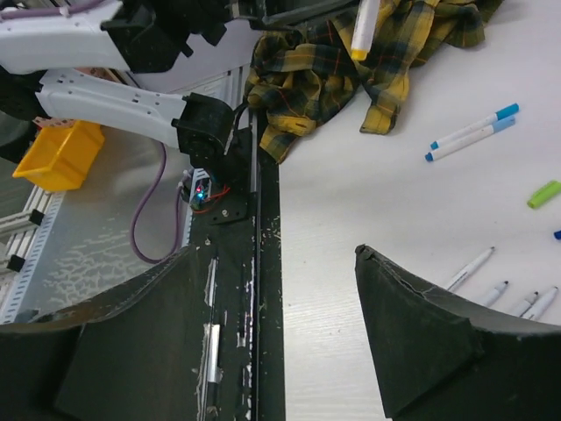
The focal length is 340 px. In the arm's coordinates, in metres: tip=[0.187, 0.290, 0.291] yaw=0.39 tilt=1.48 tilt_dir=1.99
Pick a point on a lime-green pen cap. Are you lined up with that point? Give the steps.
Lime-green pen cap: pixel (550, 190)
Where the gripper would land if lowered vertically: (363, 360)
Error right in the picture ≈ 0.233 m
Error up in the picture ≈ 0.160 m
Picture right, in the arm's axes = (cos(yaw), sin(yaw)) = (cos(0.39), sin(0.39)) = (0.925, 0.380)
Picture up, in the arm's axes = (-sin(yaw), cos(yaw)) = (-0.380, 0.925)
Move = error right × picture right + error up × picture up = 0.233 × (0.925, 0.380) + 0.160 × (-0.380, 0.925) = (0.155, 0.237) m
New position = tip + move = (0.187, 0.290) + (0.155, 0.237) = (0.342, 0.527) m
Distance to move = √(0.155² + 0.237²) = 0.283 m
Lined up (within 0.02 m)? 0.283 ≥ 0.02, so no
